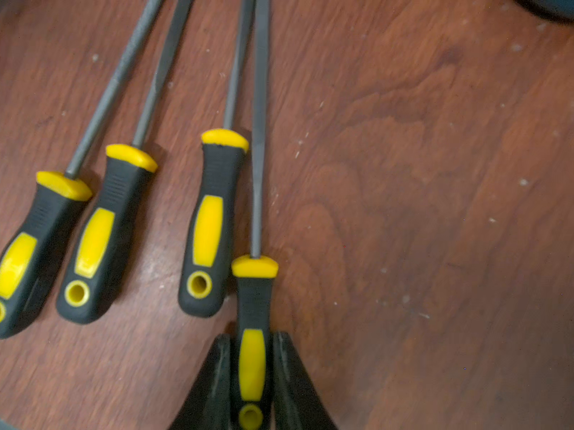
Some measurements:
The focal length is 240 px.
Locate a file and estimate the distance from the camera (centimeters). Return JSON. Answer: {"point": [254, 294], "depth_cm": 9}
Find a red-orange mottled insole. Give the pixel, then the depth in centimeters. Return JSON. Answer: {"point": null, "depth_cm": null}
